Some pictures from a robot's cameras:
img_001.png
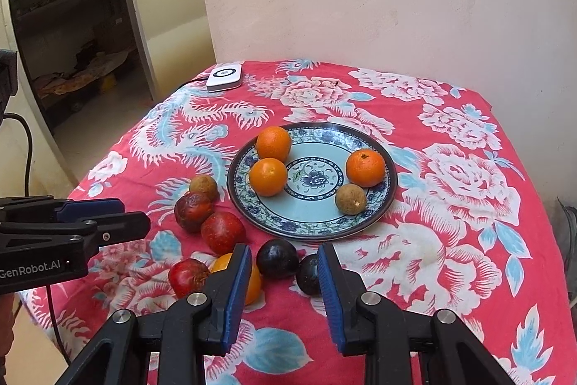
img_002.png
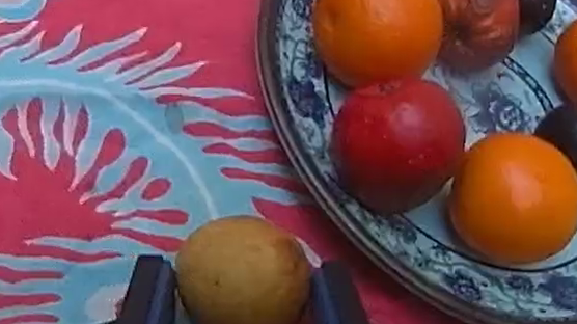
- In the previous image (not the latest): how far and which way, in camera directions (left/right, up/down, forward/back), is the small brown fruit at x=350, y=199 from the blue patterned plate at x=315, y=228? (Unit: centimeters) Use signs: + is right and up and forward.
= [2.6, 2.2, -0.5]
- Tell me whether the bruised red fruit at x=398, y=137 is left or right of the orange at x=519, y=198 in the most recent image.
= left
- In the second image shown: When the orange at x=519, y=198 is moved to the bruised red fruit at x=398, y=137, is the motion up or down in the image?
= up
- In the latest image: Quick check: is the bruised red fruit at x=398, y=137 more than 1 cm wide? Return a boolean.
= True
